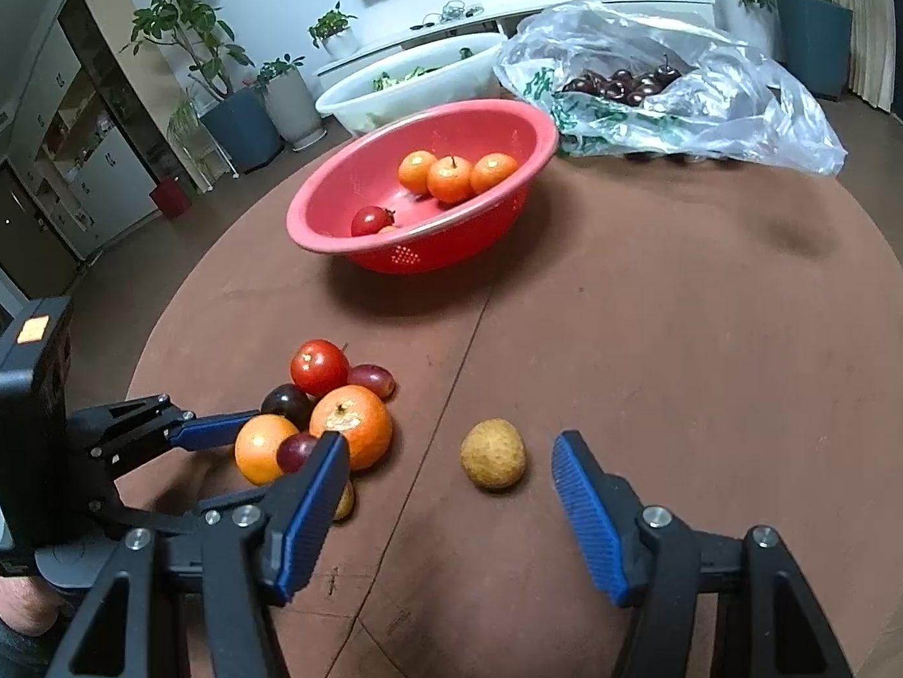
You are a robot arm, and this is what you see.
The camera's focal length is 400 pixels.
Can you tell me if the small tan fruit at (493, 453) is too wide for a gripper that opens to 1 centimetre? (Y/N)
Y
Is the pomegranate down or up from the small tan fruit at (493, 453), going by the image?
up
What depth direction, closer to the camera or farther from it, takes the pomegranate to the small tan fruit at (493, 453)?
closer
